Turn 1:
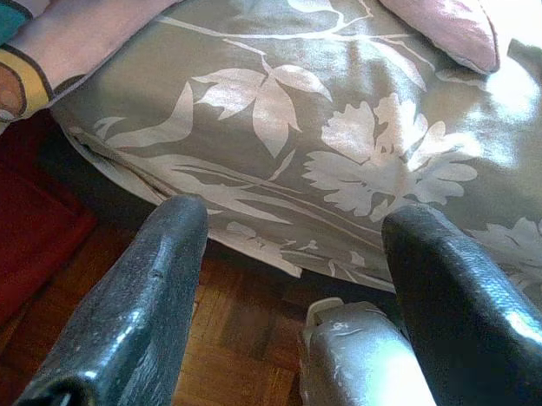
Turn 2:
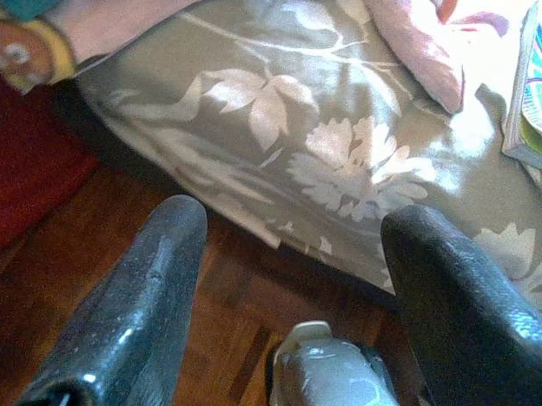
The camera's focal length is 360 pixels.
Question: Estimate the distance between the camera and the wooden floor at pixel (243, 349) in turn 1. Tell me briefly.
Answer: Estimated at 21.7 inches.

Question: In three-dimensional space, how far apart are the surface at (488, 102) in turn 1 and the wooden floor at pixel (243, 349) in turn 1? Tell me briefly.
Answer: About 19.1 inches.

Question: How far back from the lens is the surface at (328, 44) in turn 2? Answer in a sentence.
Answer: It's 9.7 inches away.

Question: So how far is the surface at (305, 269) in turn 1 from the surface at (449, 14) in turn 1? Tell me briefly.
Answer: About 10.5 inches.

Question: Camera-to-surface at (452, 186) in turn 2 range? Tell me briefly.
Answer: 10.0 inches or so.

